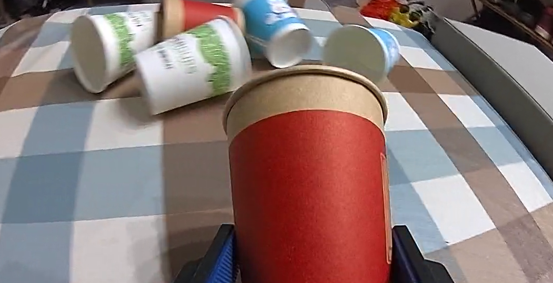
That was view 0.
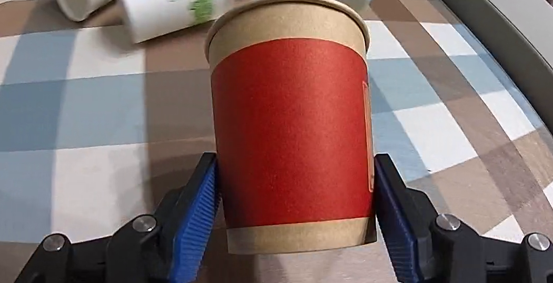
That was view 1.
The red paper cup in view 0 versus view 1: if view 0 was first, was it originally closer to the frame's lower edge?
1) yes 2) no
1)
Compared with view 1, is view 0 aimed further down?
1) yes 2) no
2)
